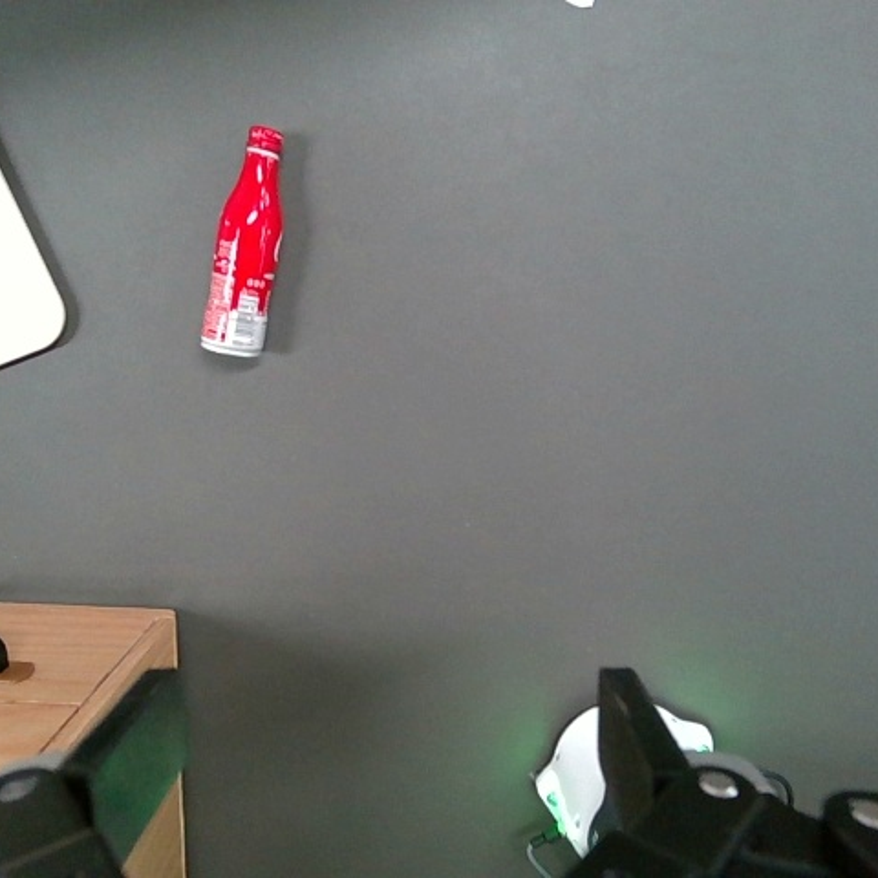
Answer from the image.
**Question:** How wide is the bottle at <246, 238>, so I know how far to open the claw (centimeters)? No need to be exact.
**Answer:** ~5 cm.

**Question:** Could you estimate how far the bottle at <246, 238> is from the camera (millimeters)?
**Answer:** ~572 mm.

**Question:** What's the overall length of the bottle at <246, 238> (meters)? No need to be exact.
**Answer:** ~0.19 m.

